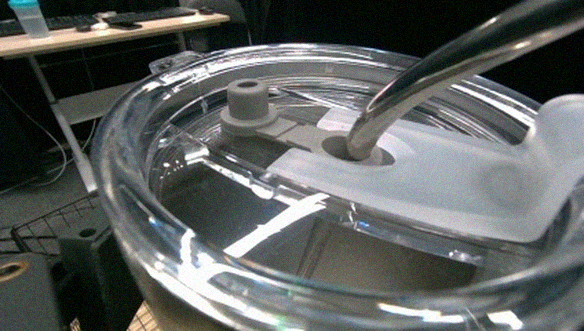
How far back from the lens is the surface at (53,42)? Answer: approx. 3.8 ft
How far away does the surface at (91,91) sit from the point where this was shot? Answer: approx. 5.5 ft
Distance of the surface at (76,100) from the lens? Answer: approx. 5.4 ft
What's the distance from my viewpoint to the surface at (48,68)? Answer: approx. 4.9 ft
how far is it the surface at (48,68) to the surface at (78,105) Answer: approx. 0.7 ft
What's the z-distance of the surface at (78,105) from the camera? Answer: approx. 5.4 ft
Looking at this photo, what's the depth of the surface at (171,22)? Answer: approx. 4.8 ft
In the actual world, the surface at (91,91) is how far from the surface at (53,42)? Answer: approx. 1.8 ft
